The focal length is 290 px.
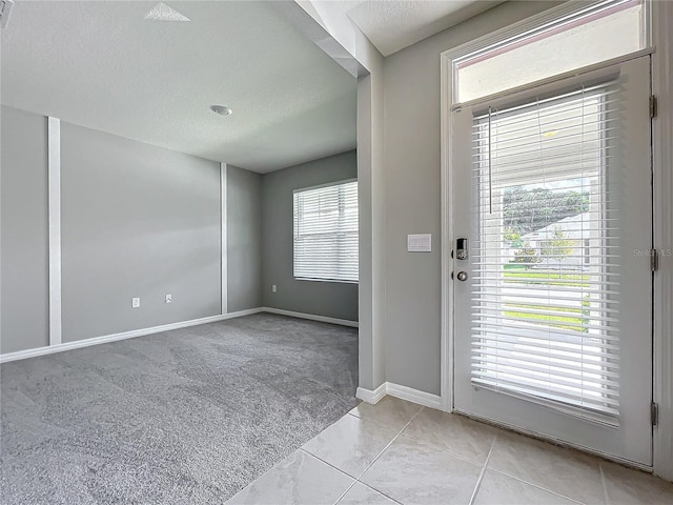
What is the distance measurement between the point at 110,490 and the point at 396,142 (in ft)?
8.10

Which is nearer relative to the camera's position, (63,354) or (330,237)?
(63,354)

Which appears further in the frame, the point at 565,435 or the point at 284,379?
the point at 284,379

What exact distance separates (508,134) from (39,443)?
3.18 metres

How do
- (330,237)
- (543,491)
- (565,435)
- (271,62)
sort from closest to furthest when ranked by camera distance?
(543,491), (565,435), (271,62), (330,237)

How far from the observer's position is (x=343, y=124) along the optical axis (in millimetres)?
3404

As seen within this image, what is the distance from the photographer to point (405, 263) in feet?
6.82

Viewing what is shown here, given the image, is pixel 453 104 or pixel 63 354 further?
pixel 63 354

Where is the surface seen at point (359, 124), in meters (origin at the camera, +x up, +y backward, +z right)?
(0.92, -2.10, 0.16)

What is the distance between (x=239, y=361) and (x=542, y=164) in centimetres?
290

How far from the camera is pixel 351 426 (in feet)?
5.74

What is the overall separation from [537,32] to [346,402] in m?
2.55

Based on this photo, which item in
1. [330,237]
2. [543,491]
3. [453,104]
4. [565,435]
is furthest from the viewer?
[330,237]

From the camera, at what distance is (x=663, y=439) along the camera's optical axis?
4.41 ft

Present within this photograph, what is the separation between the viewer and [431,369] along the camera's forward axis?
6.47 feet

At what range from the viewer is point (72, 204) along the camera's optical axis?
3352 millimetres

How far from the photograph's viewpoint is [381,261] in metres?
2.13

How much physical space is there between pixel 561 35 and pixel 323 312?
3956 mm

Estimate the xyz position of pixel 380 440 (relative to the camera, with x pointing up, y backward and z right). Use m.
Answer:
(-1.04, -1.62, 0.24)

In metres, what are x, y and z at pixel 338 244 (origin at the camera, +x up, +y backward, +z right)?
(0.12, -4.46, 0.02)

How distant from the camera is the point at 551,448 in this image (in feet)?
5.03

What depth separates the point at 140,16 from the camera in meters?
1.86

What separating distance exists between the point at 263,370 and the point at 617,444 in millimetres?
2366
